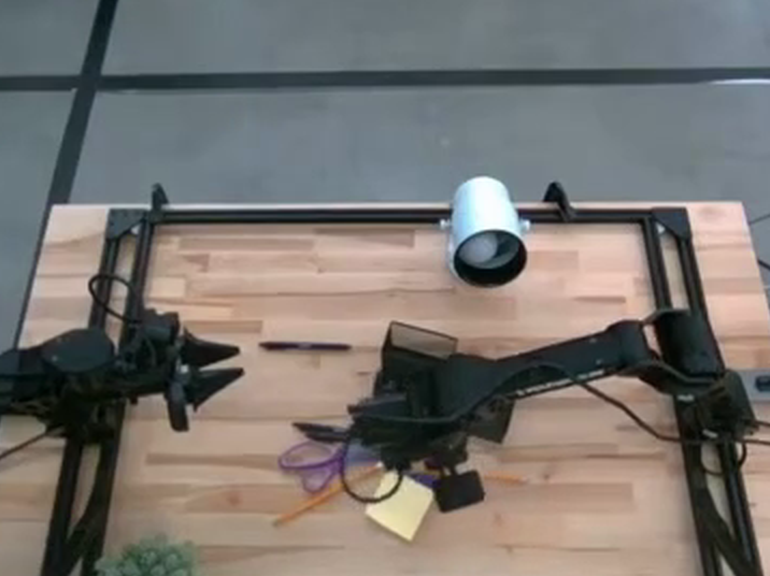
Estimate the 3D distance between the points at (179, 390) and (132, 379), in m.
0.072
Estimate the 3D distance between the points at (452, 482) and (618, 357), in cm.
27.9
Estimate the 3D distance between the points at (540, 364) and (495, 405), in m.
0.064
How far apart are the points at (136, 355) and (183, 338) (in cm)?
7.6
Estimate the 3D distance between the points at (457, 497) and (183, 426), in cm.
34.3
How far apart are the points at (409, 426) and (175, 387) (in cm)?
29.1
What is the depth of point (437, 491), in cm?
83.9
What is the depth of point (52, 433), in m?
0.927
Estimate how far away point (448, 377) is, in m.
0.713
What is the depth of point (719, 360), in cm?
68.9
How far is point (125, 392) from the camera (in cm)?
85.7
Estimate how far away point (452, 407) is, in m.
0.699
